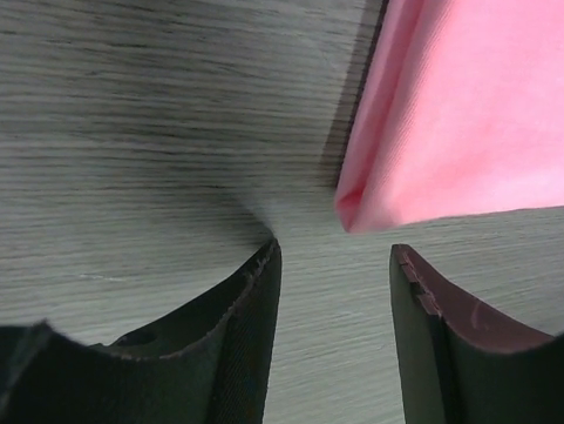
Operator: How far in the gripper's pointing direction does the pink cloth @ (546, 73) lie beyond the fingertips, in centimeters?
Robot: 3.5 centimetres
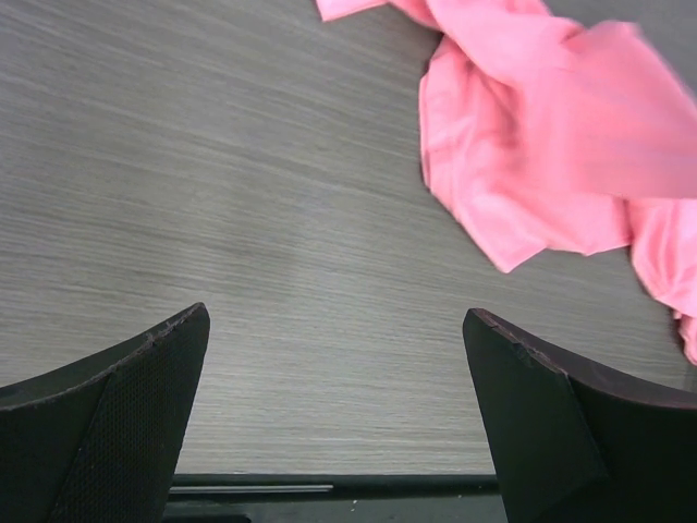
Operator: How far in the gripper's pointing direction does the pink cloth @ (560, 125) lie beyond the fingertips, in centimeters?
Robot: 22.0 centimetres
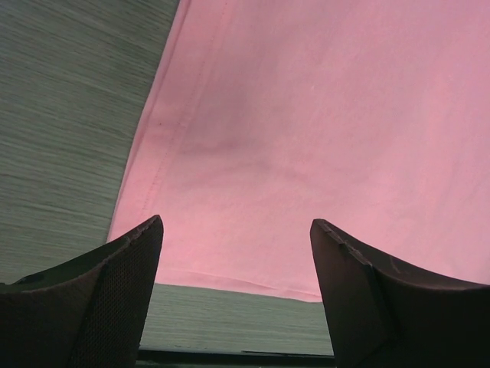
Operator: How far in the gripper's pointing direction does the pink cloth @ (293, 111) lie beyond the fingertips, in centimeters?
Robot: 8.5 centimetres
